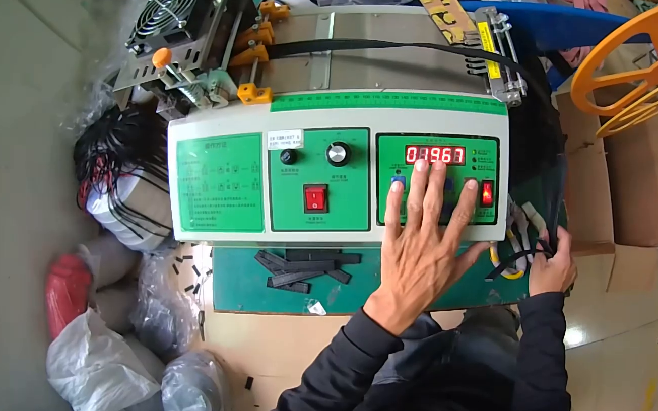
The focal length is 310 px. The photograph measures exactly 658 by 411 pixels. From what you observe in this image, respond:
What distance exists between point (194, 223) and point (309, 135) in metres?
0.175

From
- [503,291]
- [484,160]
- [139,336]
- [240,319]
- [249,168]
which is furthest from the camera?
[240,319]

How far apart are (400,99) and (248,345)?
1.238 metres

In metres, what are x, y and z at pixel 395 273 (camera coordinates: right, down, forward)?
(0.069, 0.072, 0.315)

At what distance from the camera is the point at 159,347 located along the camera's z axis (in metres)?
1.069

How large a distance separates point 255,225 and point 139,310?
108.8cm

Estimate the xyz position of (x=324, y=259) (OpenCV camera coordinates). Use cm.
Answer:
(-0.8, 7.9, 45.0)

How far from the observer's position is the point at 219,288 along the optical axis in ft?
1.540

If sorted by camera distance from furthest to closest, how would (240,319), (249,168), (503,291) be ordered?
(240,319)
(503,291)
(249,168)

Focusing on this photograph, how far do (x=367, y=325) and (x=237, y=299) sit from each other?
0.780 feet

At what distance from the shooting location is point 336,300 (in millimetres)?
448

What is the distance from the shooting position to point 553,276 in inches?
13.73

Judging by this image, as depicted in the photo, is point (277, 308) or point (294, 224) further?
point (277, 308)

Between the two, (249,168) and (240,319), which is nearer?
(249,168)

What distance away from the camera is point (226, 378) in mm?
1083

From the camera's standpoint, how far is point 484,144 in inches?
11.73

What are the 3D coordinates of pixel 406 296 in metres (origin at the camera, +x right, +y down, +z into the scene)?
(0.080, 0.096, 0.308)

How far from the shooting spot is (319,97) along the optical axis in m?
0.320

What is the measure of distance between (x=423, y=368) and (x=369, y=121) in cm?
41.2

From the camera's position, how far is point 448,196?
31.0cm

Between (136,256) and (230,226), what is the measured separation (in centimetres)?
109.4

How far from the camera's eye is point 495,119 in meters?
0.295

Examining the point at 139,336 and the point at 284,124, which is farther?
the point at 139,336
